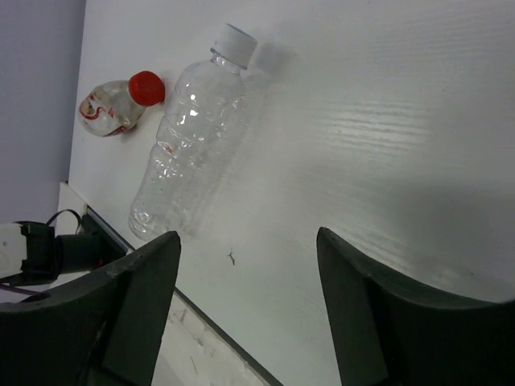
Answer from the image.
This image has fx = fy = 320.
**If a hand at the photo's centre retreats from the red cap at (146, 84), does it go left or right?
Options: left | right**
right

**Shifting the gripper to the camera's left: is that moving closer to the red cap at (146, 84)?
Options: no | yes**
yes

